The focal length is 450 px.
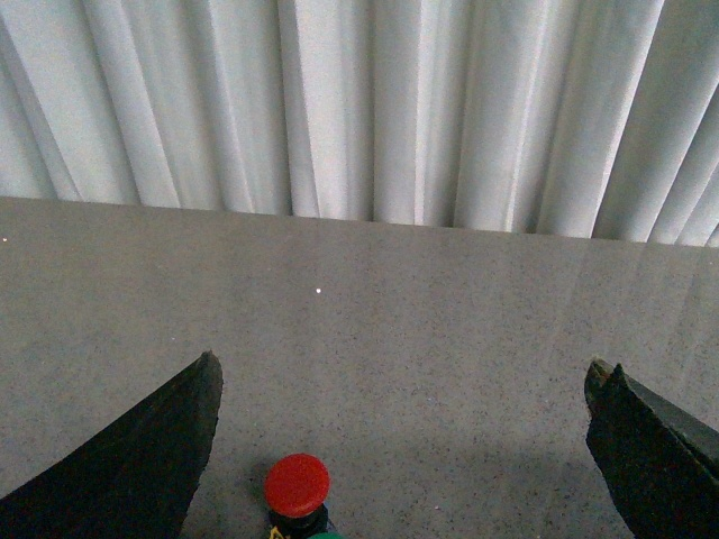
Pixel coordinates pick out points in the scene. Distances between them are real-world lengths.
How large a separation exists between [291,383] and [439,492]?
6.53 inches

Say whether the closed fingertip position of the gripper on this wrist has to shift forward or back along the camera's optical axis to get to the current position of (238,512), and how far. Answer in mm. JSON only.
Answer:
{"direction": "forward", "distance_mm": 211}

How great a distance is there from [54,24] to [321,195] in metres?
0.437

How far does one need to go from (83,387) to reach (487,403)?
37.4cm

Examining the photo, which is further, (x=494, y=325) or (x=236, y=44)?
(x=236, y=44)

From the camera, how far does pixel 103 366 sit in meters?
0.443

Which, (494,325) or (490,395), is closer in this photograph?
(490,395)

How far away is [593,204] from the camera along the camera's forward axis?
646 mm

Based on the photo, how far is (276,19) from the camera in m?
0.580

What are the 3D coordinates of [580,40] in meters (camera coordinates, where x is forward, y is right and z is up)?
(0.544, 0.271, 0.288)

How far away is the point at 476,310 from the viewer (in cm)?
52.6

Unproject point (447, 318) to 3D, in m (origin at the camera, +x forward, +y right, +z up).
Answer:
(0.512, 0.101, -0.048)

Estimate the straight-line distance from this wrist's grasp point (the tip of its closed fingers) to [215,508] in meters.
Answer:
0.280

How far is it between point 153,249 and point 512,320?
1.676 ft

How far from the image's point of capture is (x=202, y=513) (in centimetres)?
31.1

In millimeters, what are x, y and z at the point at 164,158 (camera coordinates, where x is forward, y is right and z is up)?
(713, -311, 187)

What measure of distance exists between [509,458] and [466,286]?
25.4 cm

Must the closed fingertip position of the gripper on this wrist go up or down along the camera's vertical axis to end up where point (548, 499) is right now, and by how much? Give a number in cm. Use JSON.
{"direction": "down", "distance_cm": 14.1}

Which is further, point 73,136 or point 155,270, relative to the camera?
point 73,136

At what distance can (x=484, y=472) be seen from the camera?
13.44 inches

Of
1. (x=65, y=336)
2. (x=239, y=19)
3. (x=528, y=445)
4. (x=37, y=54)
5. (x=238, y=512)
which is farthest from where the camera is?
(x=37, y=54)

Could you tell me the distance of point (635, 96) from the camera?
569 millimetres

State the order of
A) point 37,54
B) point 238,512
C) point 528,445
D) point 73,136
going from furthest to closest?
1. point 73,136
2. point 37,54
3. point 528,445
4. point 238,512

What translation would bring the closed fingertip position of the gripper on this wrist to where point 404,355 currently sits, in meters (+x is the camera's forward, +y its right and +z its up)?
(0.355, 0.038, -0.059)

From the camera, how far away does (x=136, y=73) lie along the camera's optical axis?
63.3cm

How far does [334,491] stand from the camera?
0.327 meters

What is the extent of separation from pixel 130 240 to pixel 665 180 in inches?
30.71
